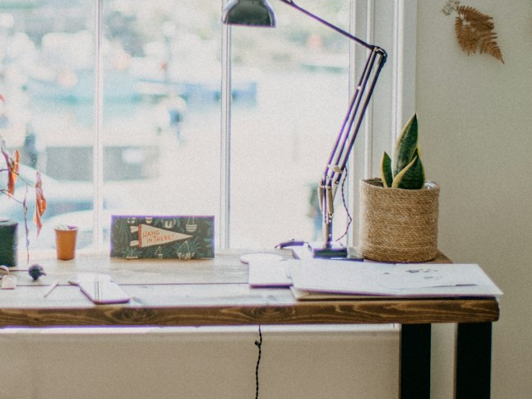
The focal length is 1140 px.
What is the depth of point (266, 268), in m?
2.773
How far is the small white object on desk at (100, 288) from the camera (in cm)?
258.4
